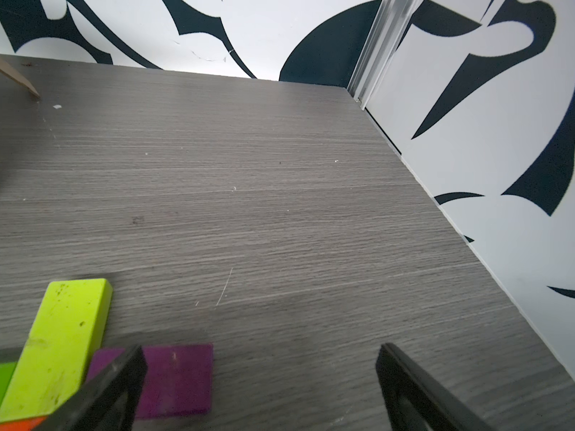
Q: Quick one: depth of the point at 265,86 in inches? No need to be exact. Just the number.
A: 15
Q: Are the camera and the point at 536,282 separated by more than 20 in?
A: no
Q: Which lies at a shorter distance from the camera: the point at 44,37 or the purple block @ 180,377?
A: purple block @ 180,377
